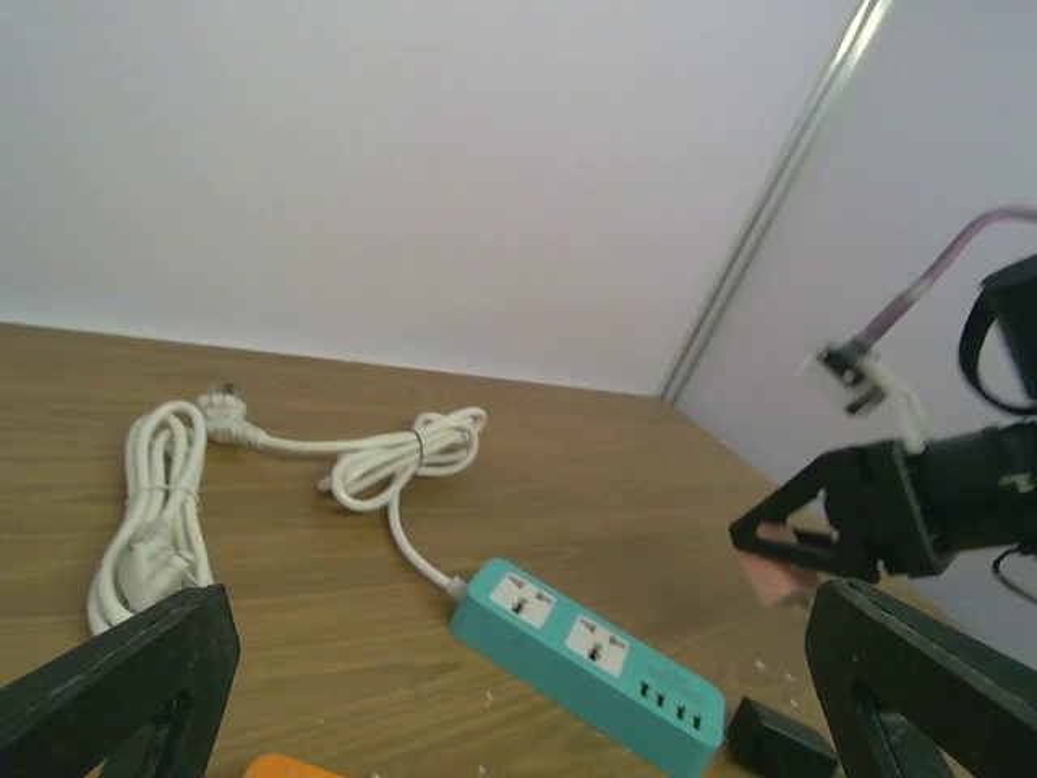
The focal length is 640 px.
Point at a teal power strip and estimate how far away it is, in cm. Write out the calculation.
Position in the image: (632, 692)
Edge pixels: (467, 588), (717, 747)
Apparent size = sqrt((717 - 467)**2 + (747 - 588)**2) = 296 px
Actual size ~ 15.5 cm
Distance from the camera = focal length * actual size / apparent size = 640 * 15.5 / 296 = 33.5 cm
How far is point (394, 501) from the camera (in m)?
0.444
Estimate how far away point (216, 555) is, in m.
0.352
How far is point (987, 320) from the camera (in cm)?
28.6
